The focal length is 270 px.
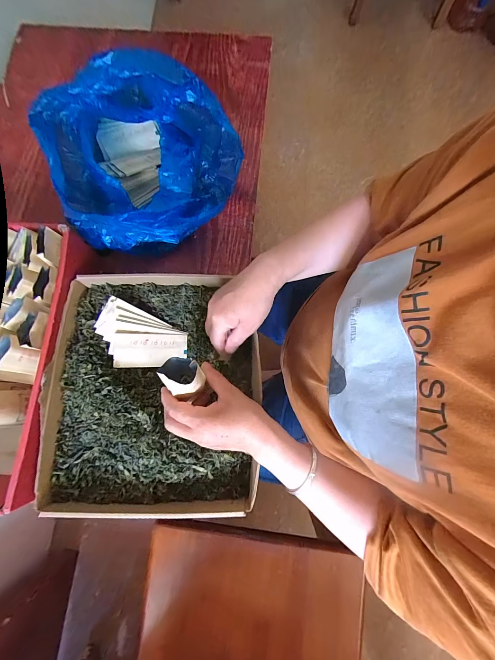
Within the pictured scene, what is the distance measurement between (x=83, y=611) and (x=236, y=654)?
0.689 metres

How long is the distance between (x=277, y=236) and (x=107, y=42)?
0.727 meters

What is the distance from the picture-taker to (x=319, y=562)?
1.640ft

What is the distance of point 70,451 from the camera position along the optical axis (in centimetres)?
37.7

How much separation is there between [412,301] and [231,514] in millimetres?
318

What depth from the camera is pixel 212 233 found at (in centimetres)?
52.0

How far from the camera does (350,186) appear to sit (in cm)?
120.0

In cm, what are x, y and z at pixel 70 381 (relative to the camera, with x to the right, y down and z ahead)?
(-25.1, 7.3, 38.6)

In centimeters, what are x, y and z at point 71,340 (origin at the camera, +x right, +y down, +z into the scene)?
(-26.4, 1.7, 40.9)

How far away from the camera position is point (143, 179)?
20.16 inches

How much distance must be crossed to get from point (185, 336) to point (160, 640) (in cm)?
57.9

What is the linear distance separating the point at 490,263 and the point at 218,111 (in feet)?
1.661

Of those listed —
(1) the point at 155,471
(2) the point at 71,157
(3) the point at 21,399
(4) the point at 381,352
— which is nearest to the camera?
(4) the point at 381,352

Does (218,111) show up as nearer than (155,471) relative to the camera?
No

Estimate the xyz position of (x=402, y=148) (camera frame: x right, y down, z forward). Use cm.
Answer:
(76.6, -89.6, 133.5)

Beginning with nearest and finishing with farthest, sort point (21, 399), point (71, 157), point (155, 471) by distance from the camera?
point (155, 471)
point (21, 399)
point (71, 157)

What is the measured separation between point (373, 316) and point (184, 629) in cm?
67.3

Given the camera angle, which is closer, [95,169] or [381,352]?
[381,352]

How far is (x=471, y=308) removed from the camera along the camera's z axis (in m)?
0.189

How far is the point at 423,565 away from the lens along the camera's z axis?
22.1 cm

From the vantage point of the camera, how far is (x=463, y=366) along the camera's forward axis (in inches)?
7.25

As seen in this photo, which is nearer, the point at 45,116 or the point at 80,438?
the point at 80,438

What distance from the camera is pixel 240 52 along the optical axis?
0.613 m
